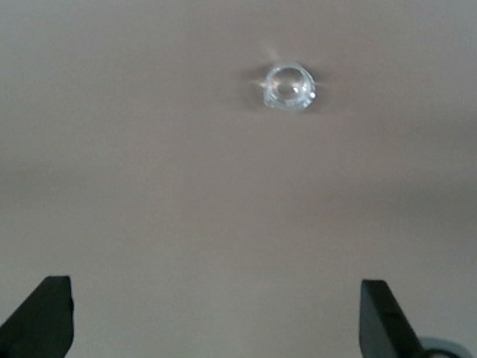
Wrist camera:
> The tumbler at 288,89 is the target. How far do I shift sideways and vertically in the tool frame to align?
Right: 5.3 centimetres, up: 3.8 centimetres.
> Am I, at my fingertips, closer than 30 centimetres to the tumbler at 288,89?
Nope.
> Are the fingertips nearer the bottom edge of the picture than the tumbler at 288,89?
Yep.
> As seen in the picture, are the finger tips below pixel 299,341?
Nope.
